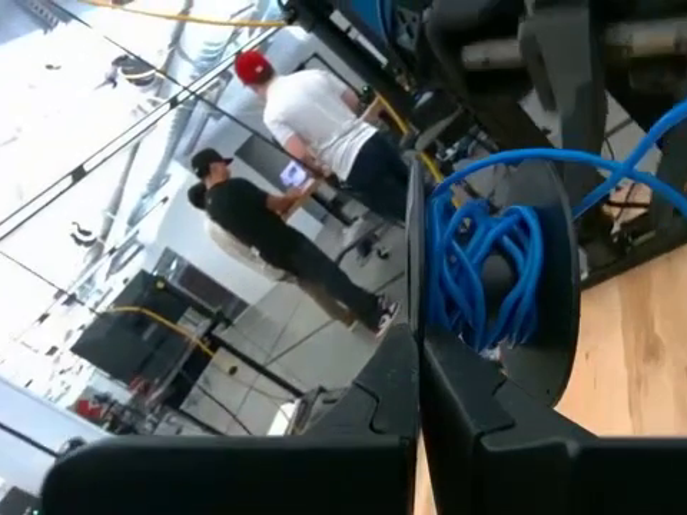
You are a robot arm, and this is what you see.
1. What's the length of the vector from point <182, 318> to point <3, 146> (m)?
2.026
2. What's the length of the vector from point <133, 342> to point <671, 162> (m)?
2.815
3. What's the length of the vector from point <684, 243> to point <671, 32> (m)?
0.483
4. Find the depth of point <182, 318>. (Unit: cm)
274.2
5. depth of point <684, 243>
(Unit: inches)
21.0
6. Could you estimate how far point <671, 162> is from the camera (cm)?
15.2
